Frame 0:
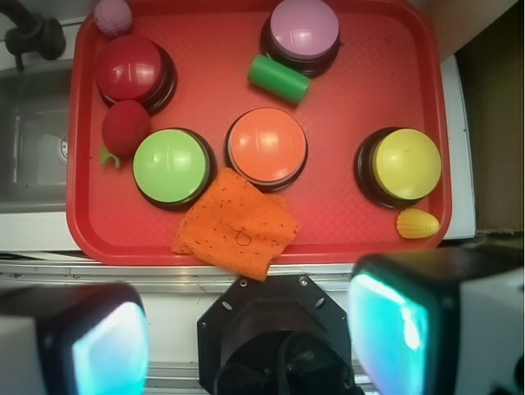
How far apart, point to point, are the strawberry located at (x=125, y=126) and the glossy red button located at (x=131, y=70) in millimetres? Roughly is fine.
Straight line: 58 mm.
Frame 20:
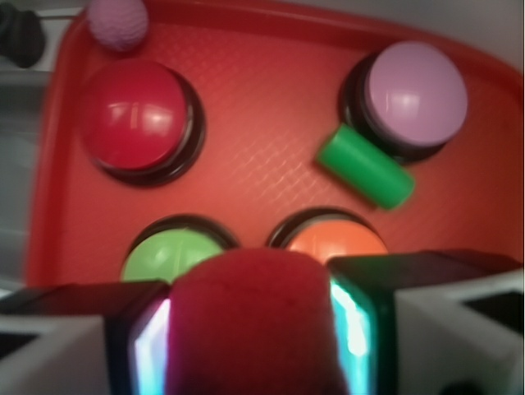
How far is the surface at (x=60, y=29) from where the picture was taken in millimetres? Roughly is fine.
About 195 mm from the camera.
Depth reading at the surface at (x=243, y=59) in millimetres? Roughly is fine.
The depth is 193 mm.
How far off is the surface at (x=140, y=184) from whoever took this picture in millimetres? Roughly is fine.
It's roughly 178 mm from the lens.
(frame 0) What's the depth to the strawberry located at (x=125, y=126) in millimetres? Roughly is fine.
That's 249 mm.
